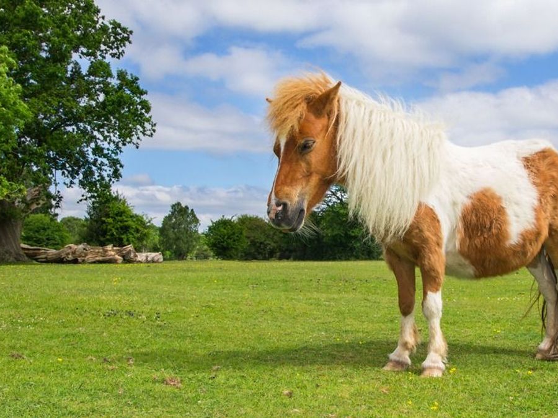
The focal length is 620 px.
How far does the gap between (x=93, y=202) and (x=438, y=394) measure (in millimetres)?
32515

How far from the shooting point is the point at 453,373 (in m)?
6.59

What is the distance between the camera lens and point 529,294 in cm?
1714

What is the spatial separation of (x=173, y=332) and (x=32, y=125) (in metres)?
24.4

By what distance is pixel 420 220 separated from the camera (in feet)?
21.0

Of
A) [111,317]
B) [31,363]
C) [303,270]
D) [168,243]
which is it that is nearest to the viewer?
[31,363]

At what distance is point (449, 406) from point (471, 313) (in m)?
7.61

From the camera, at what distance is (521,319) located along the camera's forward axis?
34.9 ft

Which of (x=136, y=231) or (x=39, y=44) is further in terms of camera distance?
(x=136, y=231)

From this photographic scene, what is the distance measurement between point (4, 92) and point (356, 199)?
15.7 m

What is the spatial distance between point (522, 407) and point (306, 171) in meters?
2.98

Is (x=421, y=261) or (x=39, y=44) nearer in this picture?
(x=421, y=261)

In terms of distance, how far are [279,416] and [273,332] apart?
4799 millimetres

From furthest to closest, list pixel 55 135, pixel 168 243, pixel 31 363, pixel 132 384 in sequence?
pixel 168 243
pixel 55 135
pixel 31 363
pixel 132 384

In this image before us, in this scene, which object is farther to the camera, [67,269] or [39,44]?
[39,44]

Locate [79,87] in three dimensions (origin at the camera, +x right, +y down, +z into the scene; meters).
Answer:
(-10.45, -6.39, 32.52)

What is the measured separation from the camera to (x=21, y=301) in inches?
496

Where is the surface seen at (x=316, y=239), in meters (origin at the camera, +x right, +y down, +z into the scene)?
(3.63, 3.00, 59.35)

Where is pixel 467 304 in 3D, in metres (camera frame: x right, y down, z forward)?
(4.44, 2.24, 14.33)

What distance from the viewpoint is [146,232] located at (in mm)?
47172

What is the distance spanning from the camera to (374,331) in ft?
32.8

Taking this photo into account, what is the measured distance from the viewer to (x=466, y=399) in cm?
558

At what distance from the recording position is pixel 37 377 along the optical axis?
255 inches
